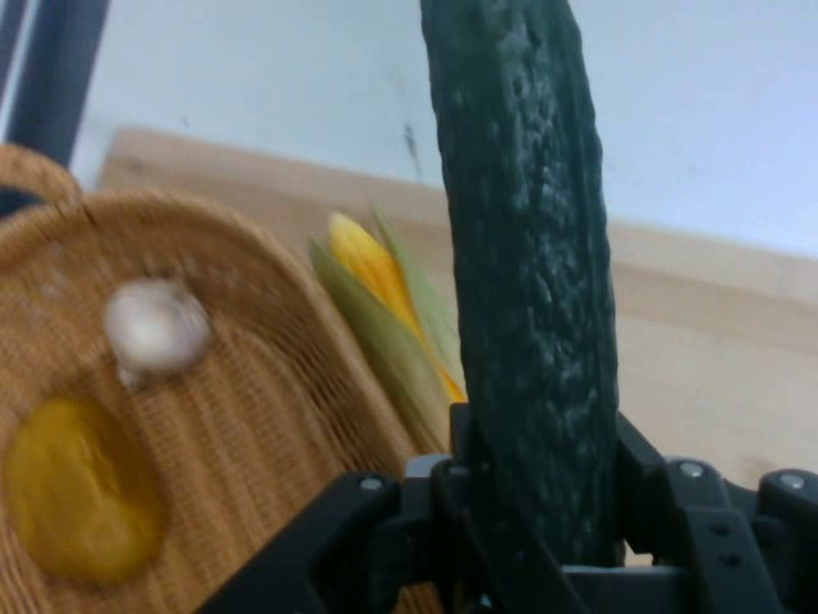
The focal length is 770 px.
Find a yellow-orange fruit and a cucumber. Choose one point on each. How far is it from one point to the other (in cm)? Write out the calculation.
Yellow-orange fruit: pixel (81, 491), depth ≈ 33.5 cm
Cucumber: pixel (531, 256), depth ≈ 14.0 cm
Gap in the image plane ≈ 18.6 cm
Depth gap = 33.5 - 14.0 = 19.5 cm
Straight-line distance = √(gap in the image plane² + depth gap²) = √(18.6² + 19.5²) = 26.9 cm
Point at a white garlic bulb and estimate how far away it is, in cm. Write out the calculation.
Position in the image: (157, 326)
Edges: (142, 279), (172, 371)
Apparent span = √((172 - 142)² + (371 - 279)²) = 97 px
Real span ≈ 4.9 cm
Distance from the camera = focal length × real span / apparent span = 770 × 4.9 / 97 = 38.9 cm
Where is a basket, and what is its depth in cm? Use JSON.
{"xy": [257, 360], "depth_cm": 38.1}
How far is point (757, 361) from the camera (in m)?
0.349
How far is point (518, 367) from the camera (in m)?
0.142
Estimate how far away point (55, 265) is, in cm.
38.7
